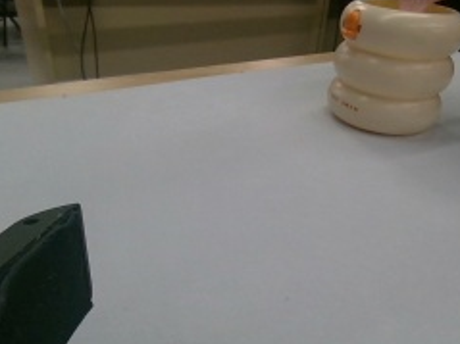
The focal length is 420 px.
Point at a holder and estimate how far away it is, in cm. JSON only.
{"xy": [395, 75], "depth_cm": 33.3}
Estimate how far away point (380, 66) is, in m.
0.334
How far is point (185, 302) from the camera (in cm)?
19.3
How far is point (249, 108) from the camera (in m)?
0.399
